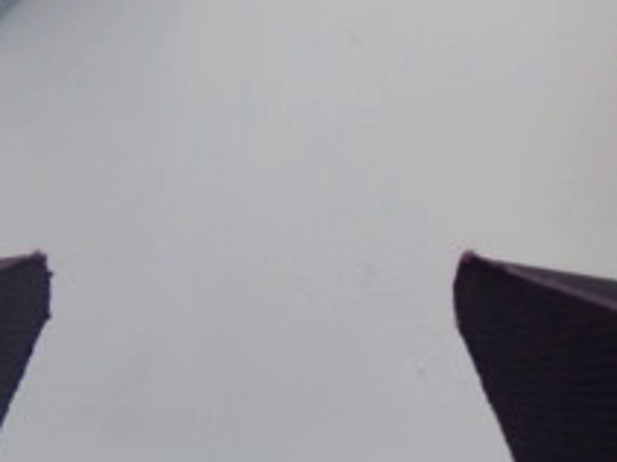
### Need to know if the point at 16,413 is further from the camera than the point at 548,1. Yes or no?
No.

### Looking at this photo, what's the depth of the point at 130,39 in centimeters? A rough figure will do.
Roughly 22 centimeters.

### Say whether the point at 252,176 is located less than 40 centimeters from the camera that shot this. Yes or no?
Yes.

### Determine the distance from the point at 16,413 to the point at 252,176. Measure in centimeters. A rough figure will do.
Roughly 11 centimeters.

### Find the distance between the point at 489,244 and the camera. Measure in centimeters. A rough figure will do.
Roughly 22 centimeters.

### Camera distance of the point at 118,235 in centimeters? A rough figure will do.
Roughly 21 centimeters.

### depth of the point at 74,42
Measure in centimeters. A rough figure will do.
Roughly 22 centimeters.

